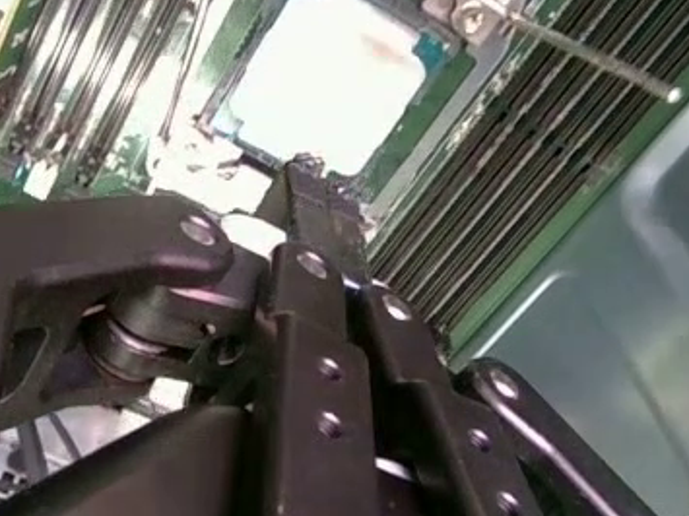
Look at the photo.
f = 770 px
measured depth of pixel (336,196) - 16.1cm
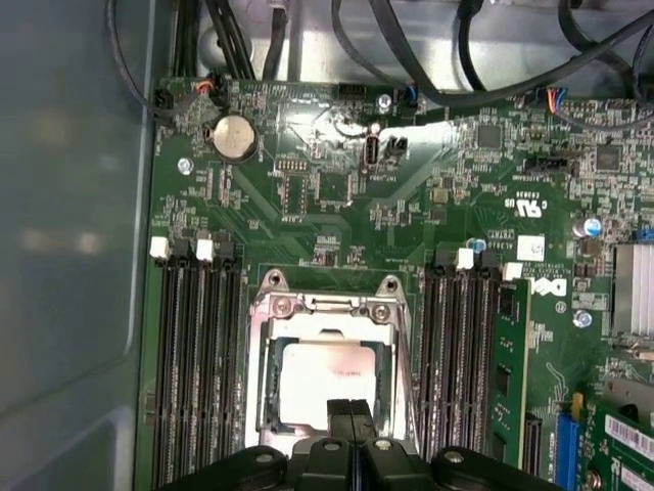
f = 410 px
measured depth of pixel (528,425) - 18.3cm
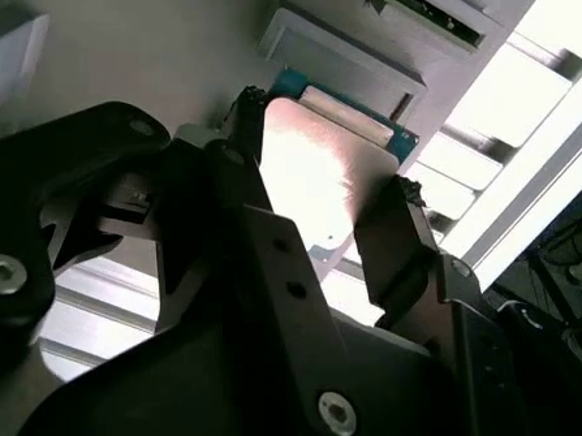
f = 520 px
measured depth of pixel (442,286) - 11.1cm
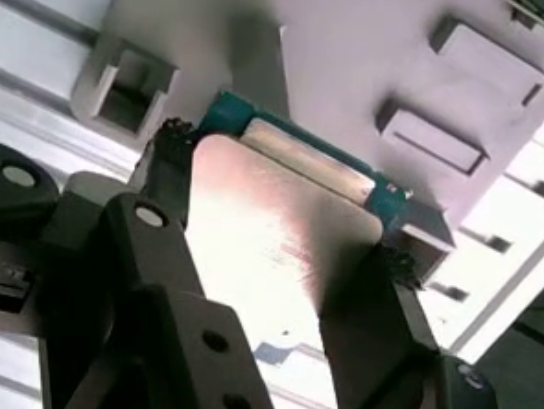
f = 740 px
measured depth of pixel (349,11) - 36.0cm
